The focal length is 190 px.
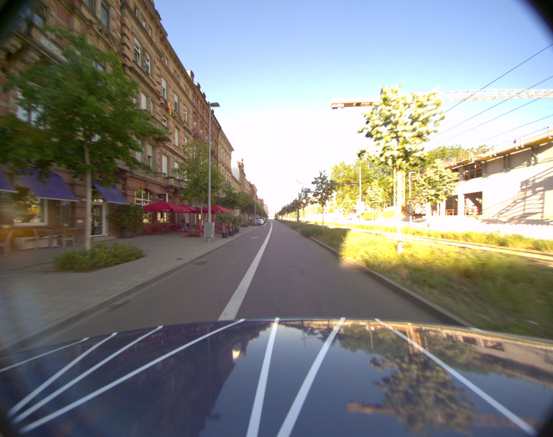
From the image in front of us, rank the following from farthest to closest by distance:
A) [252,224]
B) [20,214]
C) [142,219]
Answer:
[252,224] > [142,219] > [20,214]

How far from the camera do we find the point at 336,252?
8309 millimetres

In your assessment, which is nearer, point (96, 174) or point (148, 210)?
point (96, 174)

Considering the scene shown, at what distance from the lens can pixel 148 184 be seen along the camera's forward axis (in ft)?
52.0

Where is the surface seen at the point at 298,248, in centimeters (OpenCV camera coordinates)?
(113, 151, 1045)

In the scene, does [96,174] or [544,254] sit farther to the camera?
[544,254]

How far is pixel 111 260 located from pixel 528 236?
800 inches

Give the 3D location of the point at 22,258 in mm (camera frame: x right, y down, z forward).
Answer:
(-9450, 1400, 7192)

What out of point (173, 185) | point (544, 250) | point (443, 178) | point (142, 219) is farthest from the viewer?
point (173, 185)

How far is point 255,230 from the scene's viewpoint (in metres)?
28.0

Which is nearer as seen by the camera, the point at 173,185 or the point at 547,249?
the point at 547,249

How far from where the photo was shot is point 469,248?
34.5 ft

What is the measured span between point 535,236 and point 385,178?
5618cm

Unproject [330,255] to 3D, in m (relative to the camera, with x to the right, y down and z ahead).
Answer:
(2.24, 1.48, 8.29)

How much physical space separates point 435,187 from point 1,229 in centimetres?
2634

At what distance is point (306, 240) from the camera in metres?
13.8

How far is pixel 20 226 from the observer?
8483mm

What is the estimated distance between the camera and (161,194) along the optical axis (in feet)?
56.7

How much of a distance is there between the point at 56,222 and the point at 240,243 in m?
9.39

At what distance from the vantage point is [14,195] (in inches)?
289

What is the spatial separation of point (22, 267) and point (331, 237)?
41.9 feet

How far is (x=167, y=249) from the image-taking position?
32.8 ft

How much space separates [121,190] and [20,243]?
6.26 meters
